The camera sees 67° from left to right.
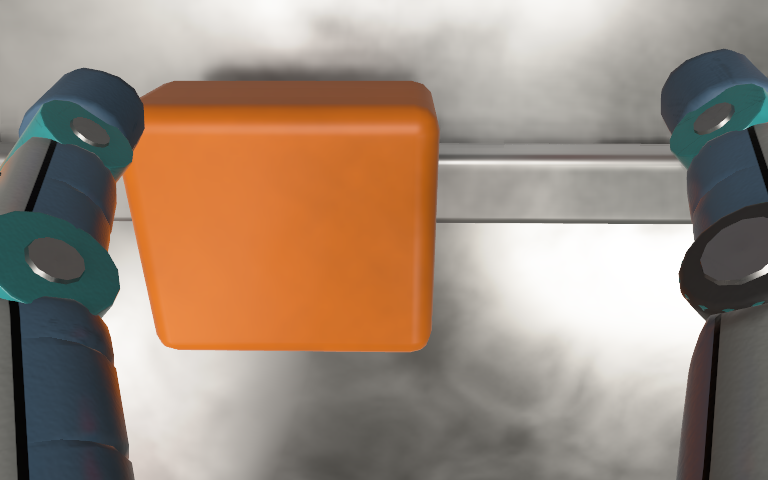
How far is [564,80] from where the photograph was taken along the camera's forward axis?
0.757 ft

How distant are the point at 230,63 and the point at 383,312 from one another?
117 mm

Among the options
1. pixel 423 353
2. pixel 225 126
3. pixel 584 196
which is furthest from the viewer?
pixel 423 353

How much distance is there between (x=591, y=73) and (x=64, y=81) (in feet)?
0.641

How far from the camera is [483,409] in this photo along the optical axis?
30.7 centimetres

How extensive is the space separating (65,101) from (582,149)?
0.194 meters

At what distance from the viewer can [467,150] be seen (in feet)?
0.756

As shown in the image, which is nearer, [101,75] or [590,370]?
[101,75]

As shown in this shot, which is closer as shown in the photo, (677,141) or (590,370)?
(677,141)

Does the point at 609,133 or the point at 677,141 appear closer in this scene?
the point at 677,141

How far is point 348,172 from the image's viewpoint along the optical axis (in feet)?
0.576

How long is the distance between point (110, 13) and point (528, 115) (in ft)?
0.553

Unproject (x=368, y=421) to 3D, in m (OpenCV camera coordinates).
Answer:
(-0.008, 0.098, 0.312)

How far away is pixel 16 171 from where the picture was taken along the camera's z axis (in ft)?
0.229

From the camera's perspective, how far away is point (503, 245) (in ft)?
0.865

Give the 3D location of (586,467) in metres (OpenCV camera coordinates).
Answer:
(0.113, 0.127, 0.324)

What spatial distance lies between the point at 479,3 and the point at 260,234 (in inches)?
4.72

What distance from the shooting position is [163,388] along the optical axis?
305mm

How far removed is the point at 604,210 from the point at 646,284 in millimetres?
60

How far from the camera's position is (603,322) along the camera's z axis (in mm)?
281

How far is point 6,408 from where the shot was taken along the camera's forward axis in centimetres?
4.8

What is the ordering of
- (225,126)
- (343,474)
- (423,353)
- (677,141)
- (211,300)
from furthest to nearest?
(343,474), (423,353), (211,300), (225,126), (677,141)

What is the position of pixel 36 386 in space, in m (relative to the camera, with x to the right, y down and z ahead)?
(-0.030, 0.013, 0.051)
